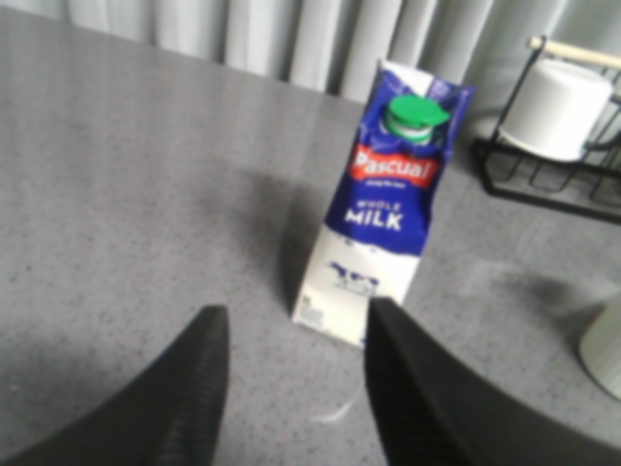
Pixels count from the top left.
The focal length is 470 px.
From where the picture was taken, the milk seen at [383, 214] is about 29.7 centimetres away.
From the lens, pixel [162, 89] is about 64.3 centimetres away.
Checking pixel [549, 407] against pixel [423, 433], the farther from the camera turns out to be pixel [549, 407].
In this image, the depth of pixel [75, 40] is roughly 71.2 centimetres.
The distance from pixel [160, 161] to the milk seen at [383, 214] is 30.7 centimetres.
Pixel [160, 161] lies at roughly 51.6 centimetres from the camera.
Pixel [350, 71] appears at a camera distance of 72.3 centimetres.
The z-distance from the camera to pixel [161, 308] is 36.9 centimetres.
